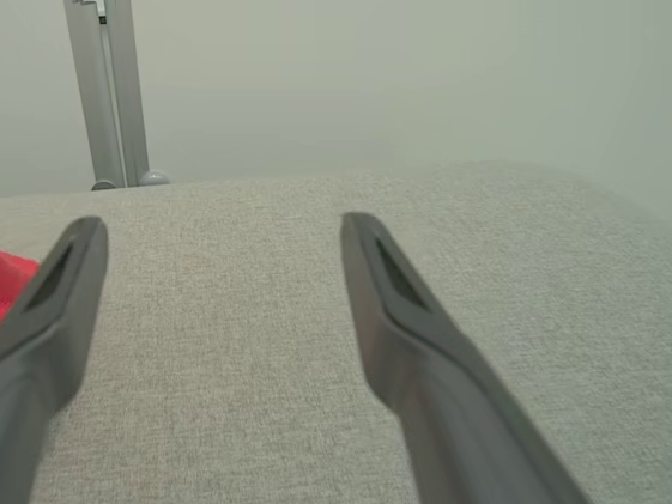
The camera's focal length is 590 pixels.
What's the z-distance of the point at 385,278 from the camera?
approximately 3.7 in

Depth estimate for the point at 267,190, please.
approximately 18.4 in

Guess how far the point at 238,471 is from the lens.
approximately 9.6 in

